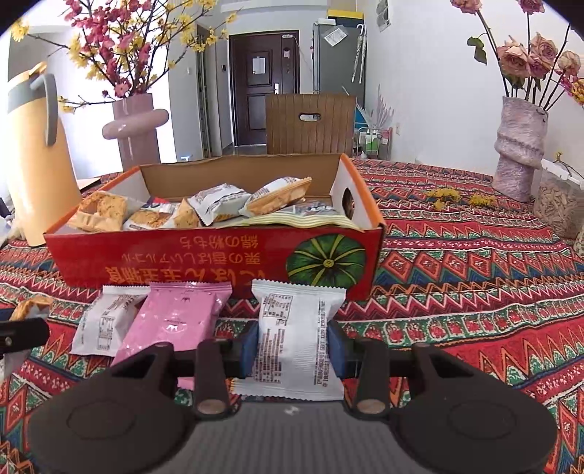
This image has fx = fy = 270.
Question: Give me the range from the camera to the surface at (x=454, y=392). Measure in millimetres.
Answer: Approximately 54 millimetres

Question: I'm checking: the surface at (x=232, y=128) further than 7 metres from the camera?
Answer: No

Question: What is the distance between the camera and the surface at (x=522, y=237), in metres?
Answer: Approximately 0.316 metres

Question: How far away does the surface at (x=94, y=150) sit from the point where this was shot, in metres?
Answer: Approximately 2.155 metres

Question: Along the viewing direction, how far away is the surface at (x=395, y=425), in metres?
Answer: Approximately 0.048 metres

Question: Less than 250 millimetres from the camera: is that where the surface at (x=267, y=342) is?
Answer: Yes

